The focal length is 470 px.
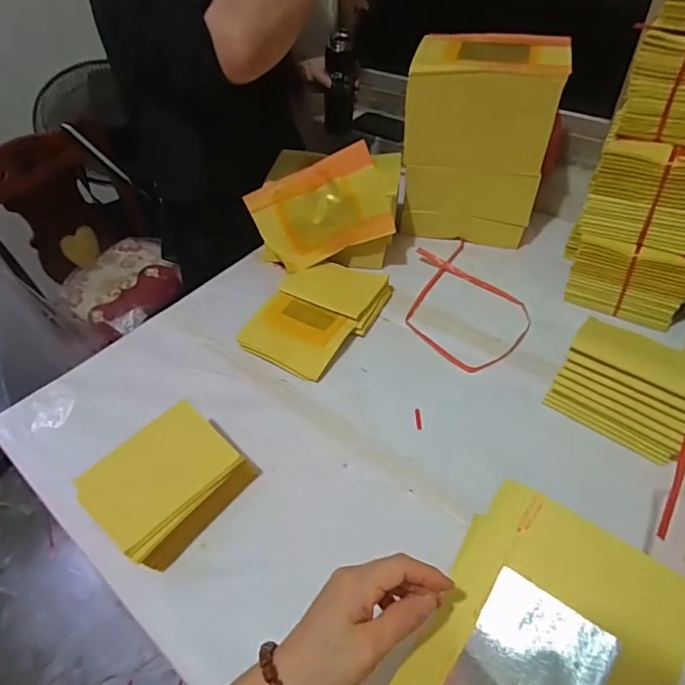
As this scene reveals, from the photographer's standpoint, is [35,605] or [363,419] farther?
[35,605]

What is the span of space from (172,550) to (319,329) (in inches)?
14.88

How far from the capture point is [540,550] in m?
0.39

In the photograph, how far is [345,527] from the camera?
0.59 metres

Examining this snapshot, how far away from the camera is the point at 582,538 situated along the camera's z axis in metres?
0.38

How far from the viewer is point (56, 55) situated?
176.5cm

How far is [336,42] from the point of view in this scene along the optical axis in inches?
37.80

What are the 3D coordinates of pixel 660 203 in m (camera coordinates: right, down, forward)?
(0.445, -0.194, 0.661)

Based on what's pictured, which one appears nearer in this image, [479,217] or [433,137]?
[433,137]

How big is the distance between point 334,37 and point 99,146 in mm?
822

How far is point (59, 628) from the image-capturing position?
4.397 ft

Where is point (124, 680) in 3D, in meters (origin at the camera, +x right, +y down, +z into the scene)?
(-0.572, 0.887, 1.239)

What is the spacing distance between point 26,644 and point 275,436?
4.026 ft

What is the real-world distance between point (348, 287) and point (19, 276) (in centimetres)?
93.2

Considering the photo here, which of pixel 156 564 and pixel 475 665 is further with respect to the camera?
pixel 156 564

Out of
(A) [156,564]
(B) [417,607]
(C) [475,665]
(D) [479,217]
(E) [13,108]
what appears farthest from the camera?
(E) [13,108]

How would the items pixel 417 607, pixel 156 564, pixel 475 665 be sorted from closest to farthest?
pixel 417 607, pixel 475 665, pixel 156 564

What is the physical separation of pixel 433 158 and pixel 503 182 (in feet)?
0.43

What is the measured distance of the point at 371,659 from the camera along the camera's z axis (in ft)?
0.95

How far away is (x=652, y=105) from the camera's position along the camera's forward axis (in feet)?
2.11

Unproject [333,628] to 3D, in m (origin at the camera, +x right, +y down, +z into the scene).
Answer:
(-0.006, 0.180, 0.297)

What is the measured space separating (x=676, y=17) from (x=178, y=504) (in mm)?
846

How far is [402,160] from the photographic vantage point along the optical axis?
0.86 meters
